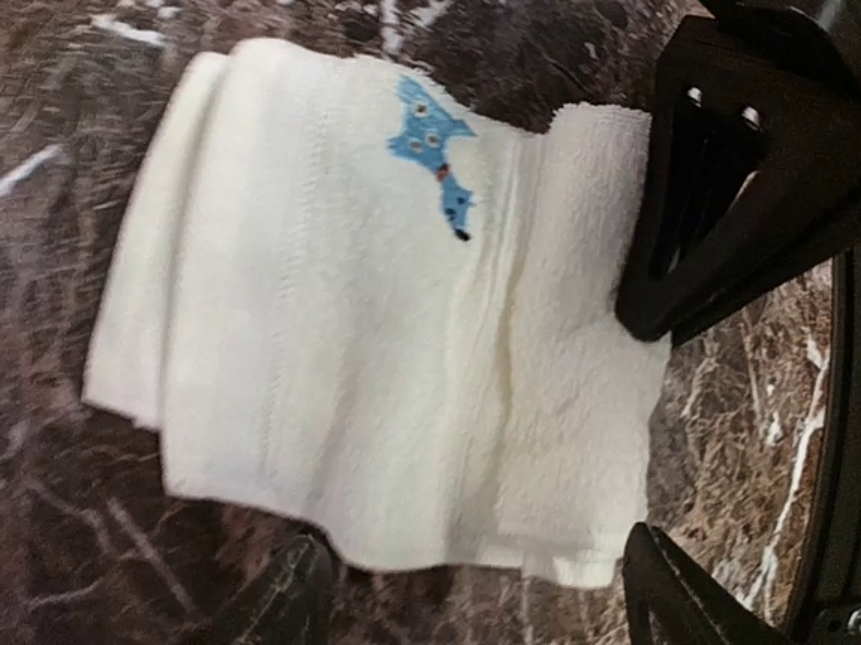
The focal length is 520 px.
The towel near [364, 337] lies ahead of the gripper tips, along the gripper axis, by 5 cm.
Taken left-right from the claw, the towel near [364, 337] is located 3 cm left.
